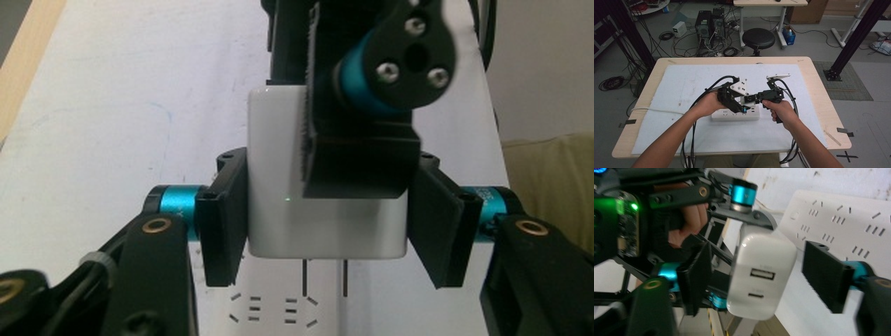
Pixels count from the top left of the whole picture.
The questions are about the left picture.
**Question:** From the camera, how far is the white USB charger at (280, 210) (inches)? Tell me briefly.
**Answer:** The distance from the camera to the white USB charger at (280, 210) is 3.6 in.

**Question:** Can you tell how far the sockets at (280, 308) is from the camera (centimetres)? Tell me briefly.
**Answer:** The sockets at (280, 308) sits 20.3 cm from the camera.

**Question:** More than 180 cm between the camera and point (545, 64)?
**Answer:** no

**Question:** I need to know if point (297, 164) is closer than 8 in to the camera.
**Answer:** yes

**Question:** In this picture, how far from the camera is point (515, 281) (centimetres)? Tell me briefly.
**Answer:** The depth of point (515, 281) is 6.0 cm.

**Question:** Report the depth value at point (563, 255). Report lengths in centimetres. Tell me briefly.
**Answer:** From the lens, point (563, 255) is about 6.2 cm away.

